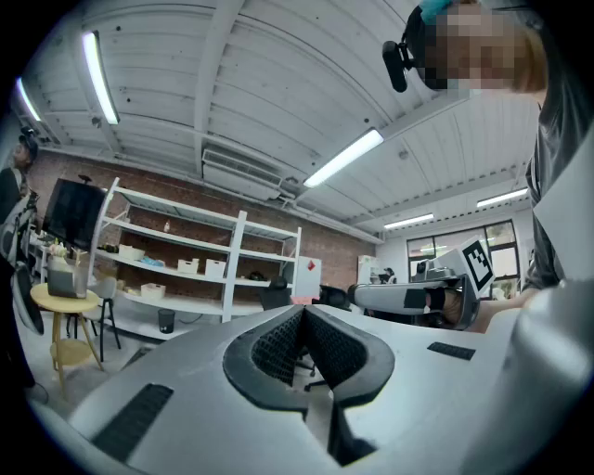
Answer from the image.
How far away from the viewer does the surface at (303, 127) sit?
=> 4.7 ft
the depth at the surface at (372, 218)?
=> 10.5 ft
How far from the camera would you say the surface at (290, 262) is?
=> 8.1 ft
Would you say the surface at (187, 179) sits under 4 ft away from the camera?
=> no
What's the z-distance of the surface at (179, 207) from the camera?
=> 4.7 ft
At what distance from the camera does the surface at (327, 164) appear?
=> 5.1 ft
